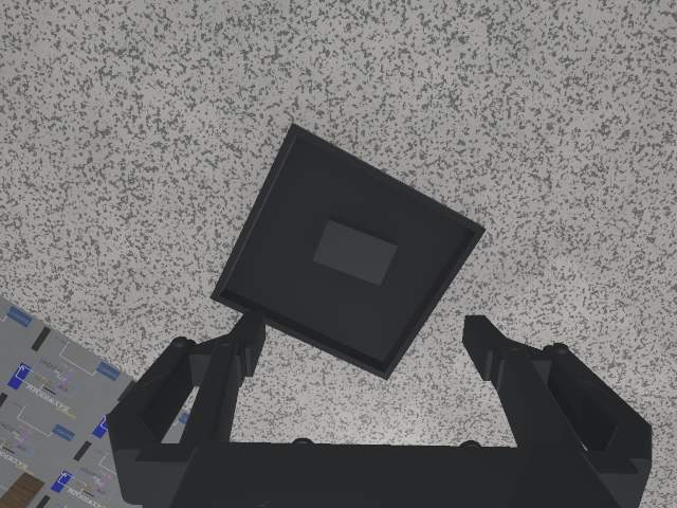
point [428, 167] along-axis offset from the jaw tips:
11.0 cm.
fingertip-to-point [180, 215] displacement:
Left: 11.2 cm, up: 2.1 cm and forward: 10.9 cm.
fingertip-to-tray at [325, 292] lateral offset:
Left: 2.0 cm.
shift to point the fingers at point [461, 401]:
Right: 8.0 cm and down: 12.0 cm.
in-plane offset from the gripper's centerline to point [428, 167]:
Right: 4.5 cm and up: 5.1 cm.
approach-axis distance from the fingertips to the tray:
10.6 cm.
